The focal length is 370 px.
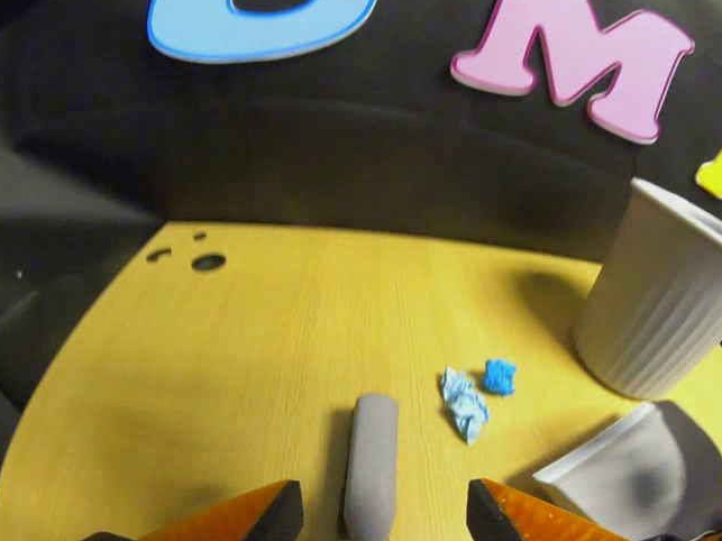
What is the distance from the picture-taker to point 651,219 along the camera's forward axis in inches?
10.78

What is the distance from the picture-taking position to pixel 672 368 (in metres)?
0.279

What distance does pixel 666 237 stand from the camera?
255 mm

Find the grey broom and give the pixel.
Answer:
(369, 486)

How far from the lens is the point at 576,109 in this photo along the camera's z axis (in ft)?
1.187

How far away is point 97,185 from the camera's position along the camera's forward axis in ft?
1.467

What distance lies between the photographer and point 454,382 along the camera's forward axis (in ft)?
1.093

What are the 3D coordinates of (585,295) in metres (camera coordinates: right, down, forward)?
(0.361, 0.034, 0.498)

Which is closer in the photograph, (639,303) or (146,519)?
(146,519)

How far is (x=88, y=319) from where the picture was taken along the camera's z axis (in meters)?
0.360

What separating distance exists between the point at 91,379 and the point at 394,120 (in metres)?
0.474

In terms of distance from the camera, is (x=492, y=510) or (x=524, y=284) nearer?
(x=492, y=510)

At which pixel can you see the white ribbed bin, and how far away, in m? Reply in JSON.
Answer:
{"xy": [665, 290], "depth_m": 0.263}

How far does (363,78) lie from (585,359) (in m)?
0.469

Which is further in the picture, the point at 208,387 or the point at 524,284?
the point at 524,284

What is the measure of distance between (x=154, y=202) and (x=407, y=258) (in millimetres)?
403

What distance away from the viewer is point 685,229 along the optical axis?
0.754 ft

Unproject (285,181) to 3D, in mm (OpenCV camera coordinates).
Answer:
(-102, -140, 469)

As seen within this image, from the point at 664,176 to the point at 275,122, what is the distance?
57.6cm
